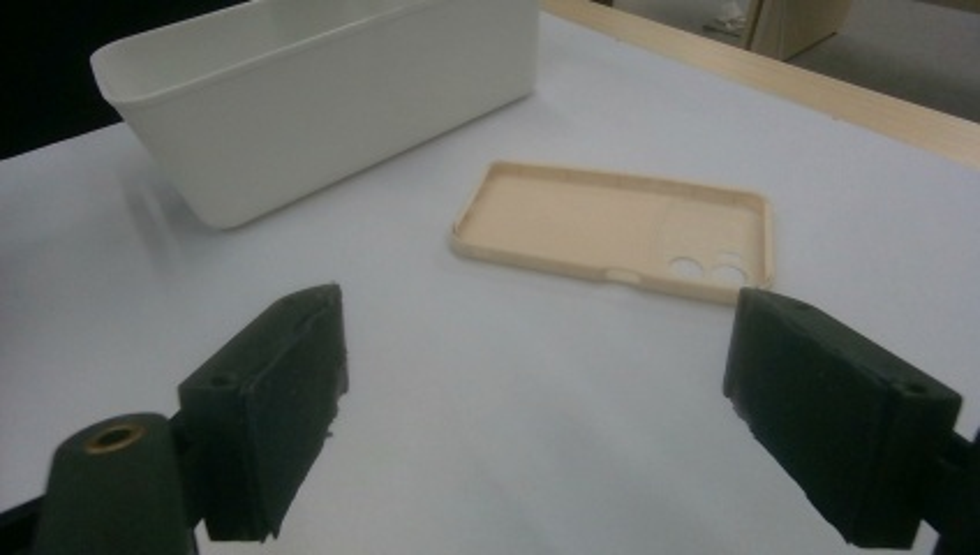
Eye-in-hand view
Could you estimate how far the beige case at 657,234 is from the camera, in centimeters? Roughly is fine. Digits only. 28
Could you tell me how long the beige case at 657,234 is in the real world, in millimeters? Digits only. 170
